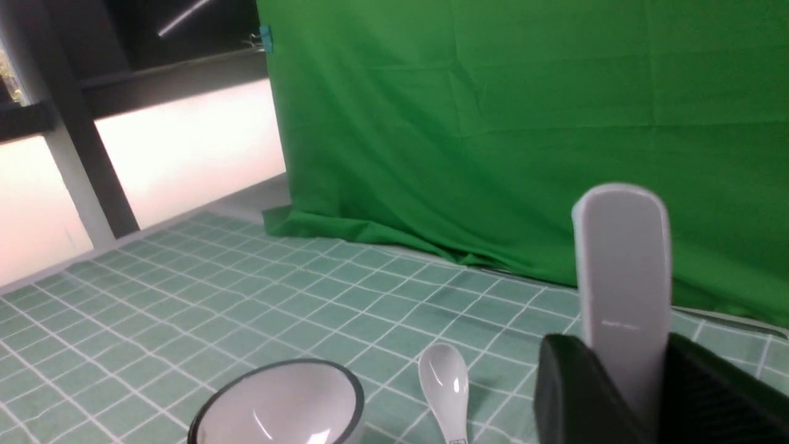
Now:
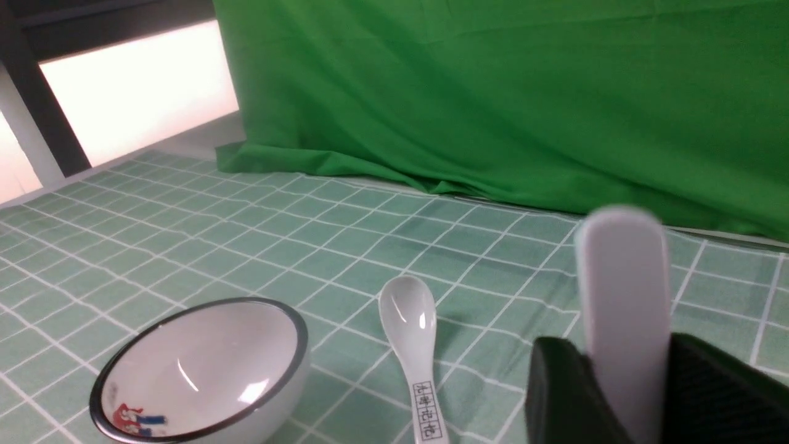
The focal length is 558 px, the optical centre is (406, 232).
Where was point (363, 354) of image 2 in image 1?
[405, 412]
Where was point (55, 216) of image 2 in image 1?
[121, 273]
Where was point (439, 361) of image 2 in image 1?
[471, 421]
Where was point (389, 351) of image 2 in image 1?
[428, 411]
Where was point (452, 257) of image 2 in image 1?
[480, 326]
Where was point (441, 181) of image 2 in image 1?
[469, 254]
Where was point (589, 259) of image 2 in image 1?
moved
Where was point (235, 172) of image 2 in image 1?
[282, 237]
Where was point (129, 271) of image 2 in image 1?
[194, 327]
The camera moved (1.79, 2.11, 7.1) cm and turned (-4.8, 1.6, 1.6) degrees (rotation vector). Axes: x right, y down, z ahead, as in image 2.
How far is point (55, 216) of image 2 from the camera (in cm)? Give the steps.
In image 1: (121, 273)
Lens distortion: small
Without the rotation = (121, 273) rotated by (4.8, -1.6, -1.6) degrees = (103, 235)
Shift in x = 103 − 55 = 48 px
Pixels from centre = 103 − 406 = -303 px
Depth = (focal length × move right − pixels from centre × move ahead) ÷ shift = (558 × 1.79 − (-303) × 7.1) ÷ 48 = (998.82 − (-2151.3)) ÷ 48 = 3150.12 ÷ 48 = 65.6 cm
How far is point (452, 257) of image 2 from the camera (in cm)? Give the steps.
In image 1: (480, 326)
Lens distortion: small
Without the rotation = (480, 326) rotated by (4.8, -1.6, -1.6) degrees = (465, 276)
Shift in y = 276 − 257 = 19 px
Pixels from centre = 276 − 232 = 44 px
Depth = (focal length × move down − pixels from centre × move ahead) ÷ shift = (558 × 2.11 − 44 × 7.1) ÷ 19 = (1177.38 − 312.4) ÷ 19 = 864.98 ÷ 19 = 45.5 cm
